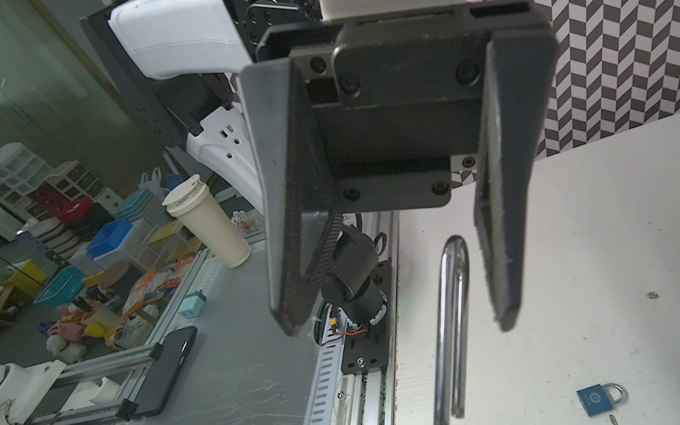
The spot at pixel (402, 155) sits 15.2cm from the camera.
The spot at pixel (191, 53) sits 32.7cm from the camera.
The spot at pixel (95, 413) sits 67.9cm from the camera.
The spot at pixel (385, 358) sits 45.9cm from the camera.
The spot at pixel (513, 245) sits 8.2cm from the camera.
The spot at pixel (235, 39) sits 27.1cm from the camera.
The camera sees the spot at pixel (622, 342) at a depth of 32.8cm.
